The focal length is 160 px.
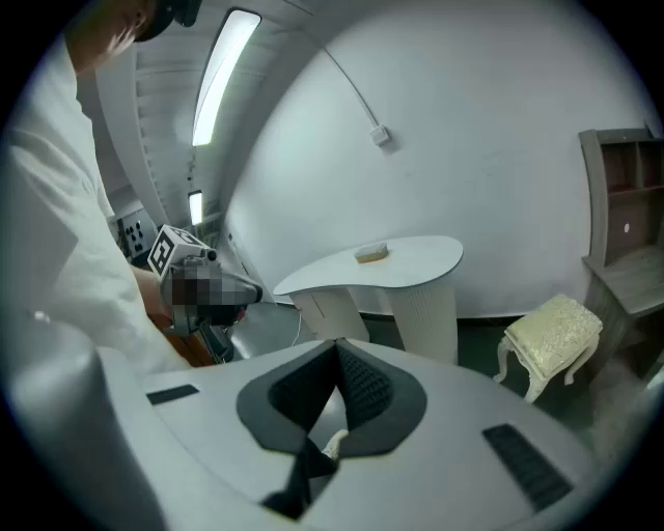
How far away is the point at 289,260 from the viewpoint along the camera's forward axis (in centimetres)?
198.2

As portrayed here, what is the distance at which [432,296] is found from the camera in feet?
1.585

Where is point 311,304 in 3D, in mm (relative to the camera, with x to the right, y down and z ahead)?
(-143, 254, 972)

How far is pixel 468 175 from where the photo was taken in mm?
537

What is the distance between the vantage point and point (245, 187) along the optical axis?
1.968 metres

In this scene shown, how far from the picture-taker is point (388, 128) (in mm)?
653

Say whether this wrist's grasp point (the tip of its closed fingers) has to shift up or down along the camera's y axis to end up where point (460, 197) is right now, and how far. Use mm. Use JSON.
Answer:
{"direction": "up", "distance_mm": 379}

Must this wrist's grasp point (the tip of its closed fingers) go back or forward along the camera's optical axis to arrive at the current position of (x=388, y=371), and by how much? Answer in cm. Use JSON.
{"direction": "back", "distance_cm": 4.1}

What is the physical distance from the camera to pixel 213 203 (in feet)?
10.215

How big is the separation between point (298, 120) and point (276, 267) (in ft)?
6.397

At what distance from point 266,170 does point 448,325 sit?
200.0 centimetres

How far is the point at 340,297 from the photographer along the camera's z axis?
106.7cm

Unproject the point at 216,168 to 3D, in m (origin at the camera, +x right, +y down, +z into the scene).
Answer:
(-2.071, -1.688, 2.114)

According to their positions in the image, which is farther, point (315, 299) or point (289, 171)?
point (289, 171)

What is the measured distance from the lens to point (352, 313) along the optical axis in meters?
1.141

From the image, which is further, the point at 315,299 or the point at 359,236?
the point at 359,236

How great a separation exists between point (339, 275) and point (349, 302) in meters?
0.453

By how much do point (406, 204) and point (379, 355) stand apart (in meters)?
0.908

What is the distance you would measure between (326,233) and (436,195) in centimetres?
88.6

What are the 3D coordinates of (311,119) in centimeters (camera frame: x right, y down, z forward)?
(-16.2, -104.5, 88.7)

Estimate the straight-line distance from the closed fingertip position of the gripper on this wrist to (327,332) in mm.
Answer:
1047

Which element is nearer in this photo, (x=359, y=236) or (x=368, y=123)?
(x=368, y=123)

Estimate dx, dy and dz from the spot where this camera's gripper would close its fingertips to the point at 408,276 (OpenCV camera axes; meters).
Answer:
(0.238, -0.016, 0.355)

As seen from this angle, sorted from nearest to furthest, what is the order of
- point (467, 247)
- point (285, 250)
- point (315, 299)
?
point (467, 247) → point (315, 299) → point (285, 250)

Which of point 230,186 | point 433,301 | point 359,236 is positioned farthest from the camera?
point 230,186

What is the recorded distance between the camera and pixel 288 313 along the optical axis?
110.19 inches

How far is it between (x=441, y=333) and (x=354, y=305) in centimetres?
72.2
